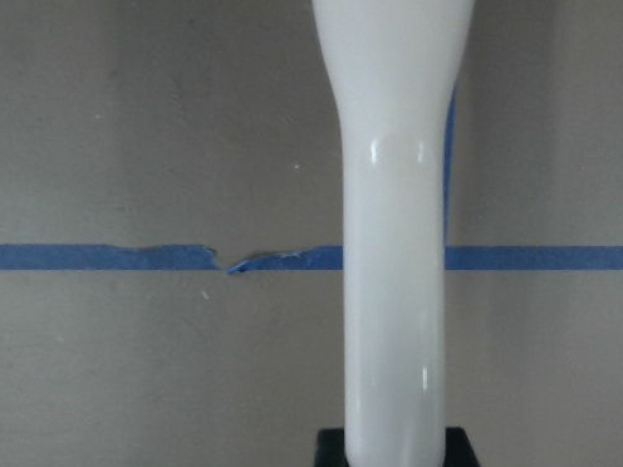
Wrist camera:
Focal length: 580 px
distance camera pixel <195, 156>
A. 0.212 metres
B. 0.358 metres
A
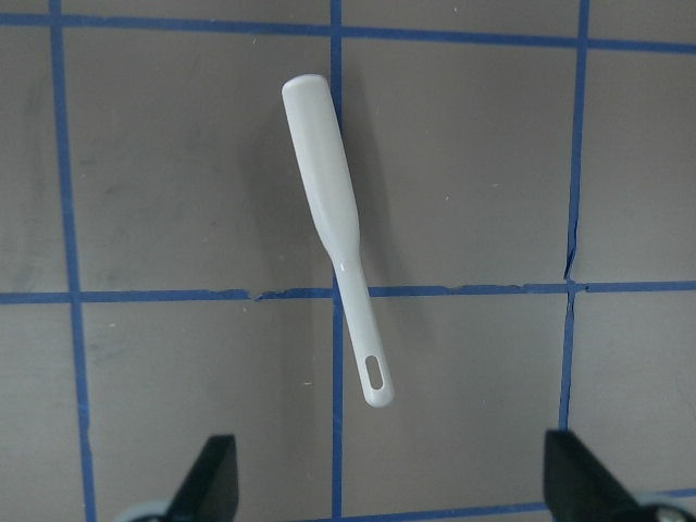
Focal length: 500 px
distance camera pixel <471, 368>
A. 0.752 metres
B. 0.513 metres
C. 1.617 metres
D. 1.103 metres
B
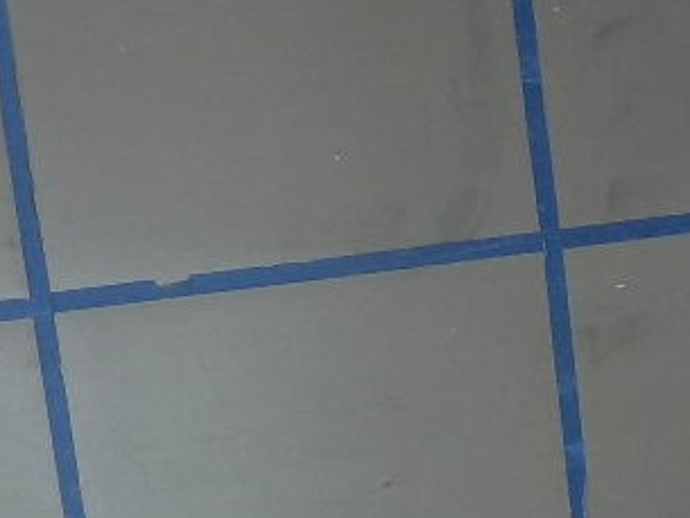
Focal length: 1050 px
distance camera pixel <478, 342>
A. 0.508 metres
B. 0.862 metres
A
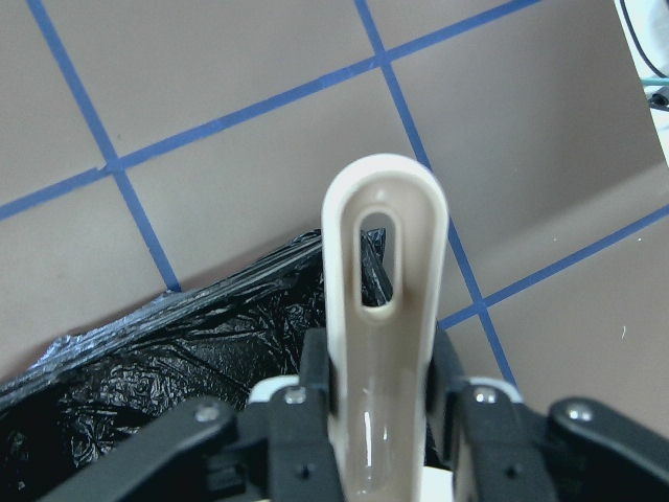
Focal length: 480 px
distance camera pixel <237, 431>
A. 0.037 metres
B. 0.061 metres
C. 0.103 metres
C
